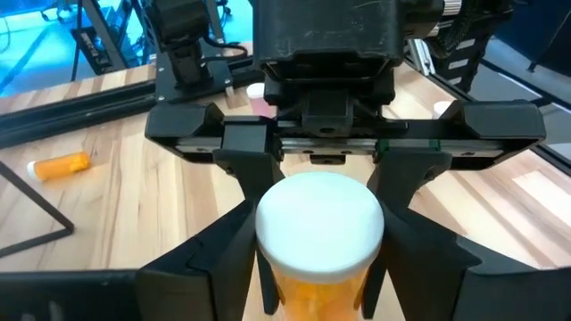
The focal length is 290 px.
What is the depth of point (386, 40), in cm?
8.7
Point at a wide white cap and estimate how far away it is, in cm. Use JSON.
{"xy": [319, 219], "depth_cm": 10.0}
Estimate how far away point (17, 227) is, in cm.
32.7
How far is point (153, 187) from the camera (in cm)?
35.2
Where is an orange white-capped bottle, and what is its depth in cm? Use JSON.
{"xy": [52, 168], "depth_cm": 37.5}
